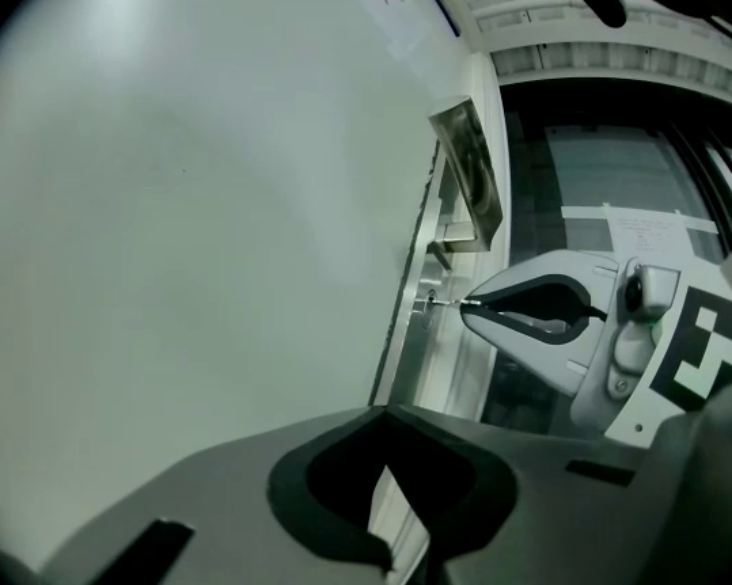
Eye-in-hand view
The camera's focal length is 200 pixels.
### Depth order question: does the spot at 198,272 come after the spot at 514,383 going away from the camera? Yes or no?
no

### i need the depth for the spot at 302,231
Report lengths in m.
0.102

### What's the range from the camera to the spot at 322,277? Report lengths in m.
0.113

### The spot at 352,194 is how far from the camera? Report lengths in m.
0.125

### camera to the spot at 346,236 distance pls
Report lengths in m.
0.124

